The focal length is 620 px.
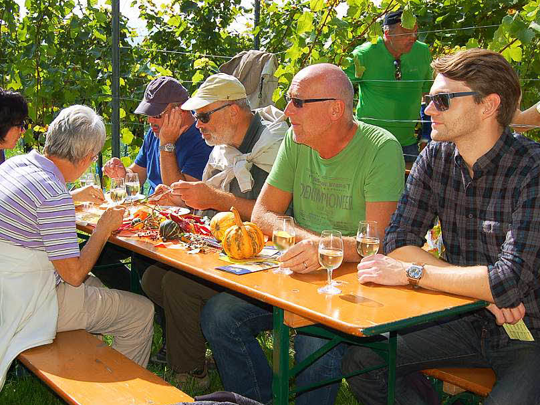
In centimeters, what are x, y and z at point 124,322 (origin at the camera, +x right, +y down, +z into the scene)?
(-73, 61, 310)

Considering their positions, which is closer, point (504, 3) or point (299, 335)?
point (299, 335)

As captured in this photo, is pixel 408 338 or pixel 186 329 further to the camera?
pixel 186 329

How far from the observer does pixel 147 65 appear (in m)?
7.02

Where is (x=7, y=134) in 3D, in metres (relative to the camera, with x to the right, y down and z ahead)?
(-1.51, -0.39, 3.51)

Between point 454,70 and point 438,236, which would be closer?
point 454,70

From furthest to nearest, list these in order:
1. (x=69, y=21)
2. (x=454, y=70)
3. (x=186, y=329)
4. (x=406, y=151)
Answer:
(x=69, y=21)
(x=406, y=151)
(x=186, y=329)
(x=454, y=70)

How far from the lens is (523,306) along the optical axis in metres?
2.21

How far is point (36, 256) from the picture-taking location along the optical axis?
8.78 ft

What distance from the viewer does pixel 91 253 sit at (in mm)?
2788

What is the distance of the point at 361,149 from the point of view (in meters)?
2.98

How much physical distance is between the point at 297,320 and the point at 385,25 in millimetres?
3413

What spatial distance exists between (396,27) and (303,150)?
224 centimetres

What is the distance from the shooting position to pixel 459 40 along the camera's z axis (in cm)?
628

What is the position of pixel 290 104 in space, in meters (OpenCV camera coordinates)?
(0.10, -0.50, 3.12)

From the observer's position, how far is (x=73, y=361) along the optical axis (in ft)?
8.39

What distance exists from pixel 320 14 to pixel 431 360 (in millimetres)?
2760

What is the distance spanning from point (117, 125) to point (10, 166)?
10.8 feet

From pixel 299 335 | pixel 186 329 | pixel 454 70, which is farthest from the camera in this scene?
pixel 186 329

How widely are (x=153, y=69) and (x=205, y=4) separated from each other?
3.95 ft

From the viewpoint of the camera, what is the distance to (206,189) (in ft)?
11.5

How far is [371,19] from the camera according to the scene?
4.29 meters

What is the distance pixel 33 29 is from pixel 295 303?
5.63m
